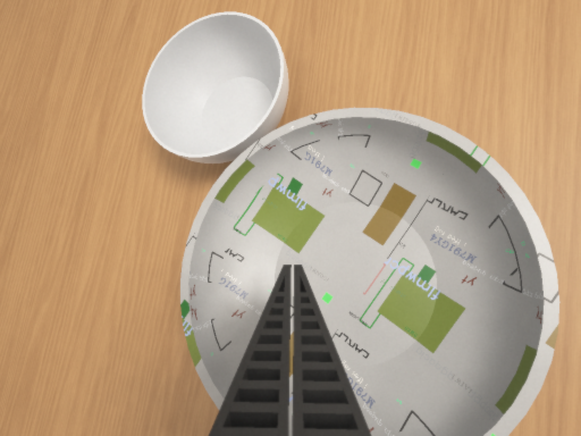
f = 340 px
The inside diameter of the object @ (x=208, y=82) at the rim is 8.3 centimeters.
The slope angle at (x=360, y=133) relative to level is 65°.
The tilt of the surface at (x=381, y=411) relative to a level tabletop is 31°.
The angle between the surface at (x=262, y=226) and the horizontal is 30°.
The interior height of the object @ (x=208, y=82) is 3.5 centimeters.
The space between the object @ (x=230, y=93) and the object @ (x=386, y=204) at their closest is 0.6 centimeters.
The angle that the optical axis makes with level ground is 69°.
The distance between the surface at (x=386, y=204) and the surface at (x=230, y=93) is 12.5 centimeters.
